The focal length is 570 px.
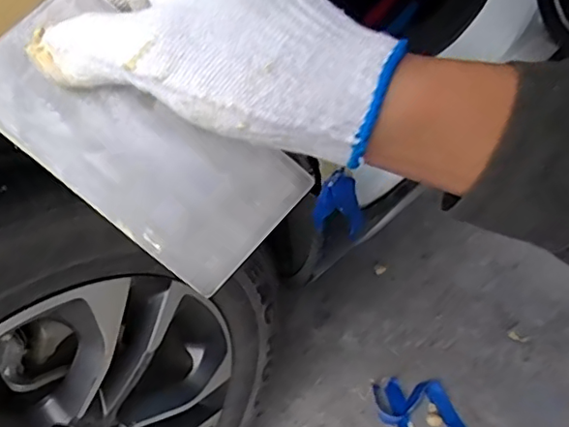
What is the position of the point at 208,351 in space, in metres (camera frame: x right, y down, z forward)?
(-0.086, 0.157, 0.621)

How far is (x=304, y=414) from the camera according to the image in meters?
0.904

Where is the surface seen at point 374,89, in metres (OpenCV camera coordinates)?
(0.030, -0.041, 0.209)

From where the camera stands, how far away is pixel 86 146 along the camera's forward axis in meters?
0.243

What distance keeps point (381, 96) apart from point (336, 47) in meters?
0.023

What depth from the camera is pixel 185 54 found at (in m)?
0.200

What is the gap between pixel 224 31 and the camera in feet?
0.654

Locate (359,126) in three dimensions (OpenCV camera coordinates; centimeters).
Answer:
(2.6, -2.9, 21.3)

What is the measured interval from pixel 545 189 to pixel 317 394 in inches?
30.43

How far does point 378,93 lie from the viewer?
208 mm

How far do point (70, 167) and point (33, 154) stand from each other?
0.018 meters

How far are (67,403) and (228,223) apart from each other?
0.336 m

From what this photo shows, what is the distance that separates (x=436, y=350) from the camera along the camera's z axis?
960mm

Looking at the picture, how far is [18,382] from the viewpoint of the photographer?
47.8 cm

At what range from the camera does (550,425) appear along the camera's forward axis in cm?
86.0

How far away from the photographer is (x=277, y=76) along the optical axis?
201mm

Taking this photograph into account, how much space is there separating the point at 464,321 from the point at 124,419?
0.653 meters
